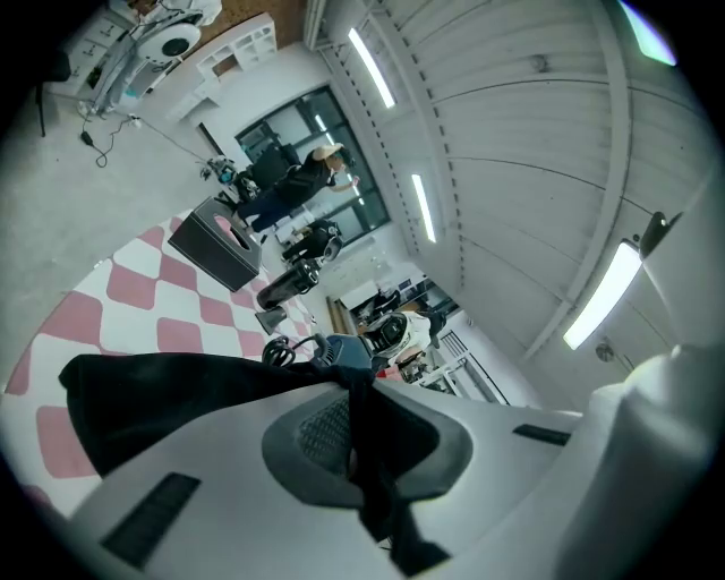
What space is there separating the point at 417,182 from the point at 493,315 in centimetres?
264.8

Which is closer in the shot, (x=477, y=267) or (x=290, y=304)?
(x=290, y=304)

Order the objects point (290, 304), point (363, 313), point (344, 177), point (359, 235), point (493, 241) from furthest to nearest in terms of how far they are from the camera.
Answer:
point (363, 313) > point (359, 235) > point (344, 177) > point (493, 241) > point (290, 304)

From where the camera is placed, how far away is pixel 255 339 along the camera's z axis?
1.265ft

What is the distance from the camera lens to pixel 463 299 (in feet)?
11.02

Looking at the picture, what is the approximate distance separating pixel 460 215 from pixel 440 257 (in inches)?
47.40

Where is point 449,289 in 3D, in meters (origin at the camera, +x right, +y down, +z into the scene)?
(2.020, -0.055, 3.659)

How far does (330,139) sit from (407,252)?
329.0cm

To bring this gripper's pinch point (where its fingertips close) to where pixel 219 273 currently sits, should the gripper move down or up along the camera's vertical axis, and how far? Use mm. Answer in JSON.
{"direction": "up", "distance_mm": 97}

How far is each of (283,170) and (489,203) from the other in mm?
2598

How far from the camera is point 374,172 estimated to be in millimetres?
3303

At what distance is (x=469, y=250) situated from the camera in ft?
8.29

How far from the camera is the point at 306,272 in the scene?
1.501ft

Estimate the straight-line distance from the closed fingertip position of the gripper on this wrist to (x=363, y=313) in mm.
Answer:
4709

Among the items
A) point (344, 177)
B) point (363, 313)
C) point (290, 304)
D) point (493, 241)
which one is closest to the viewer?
point (290, 304)

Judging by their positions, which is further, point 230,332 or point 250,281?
point 250,281

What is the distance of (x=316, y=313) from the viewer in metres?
3.08

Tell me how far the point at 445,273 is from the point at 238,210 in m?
3.77

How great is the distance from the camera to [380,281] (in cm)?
448.1

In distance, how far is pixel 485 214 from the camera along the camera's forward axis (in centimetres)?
181.3

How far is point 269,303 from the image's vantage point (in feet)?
1.57

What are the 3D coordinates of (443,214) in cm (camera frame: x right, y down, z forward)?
(129.3, -120.9, 239.4)

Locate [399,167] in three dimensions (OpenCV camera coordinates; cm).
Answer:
(76.1, -246.6, 290.2)

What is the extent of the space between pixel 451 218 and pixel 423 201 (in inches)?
20.66

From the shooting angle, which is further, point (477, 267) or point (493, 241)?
point (477, 267)

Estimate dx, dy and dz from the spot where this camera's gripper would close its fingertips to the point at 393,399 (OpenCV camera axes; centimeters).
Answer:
(0.9, 0.2, -3.0)

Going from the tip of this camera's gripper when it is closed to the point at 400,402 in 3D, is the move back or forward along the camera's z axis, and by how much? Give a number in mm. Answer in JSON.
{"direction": "back", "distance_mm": 34}
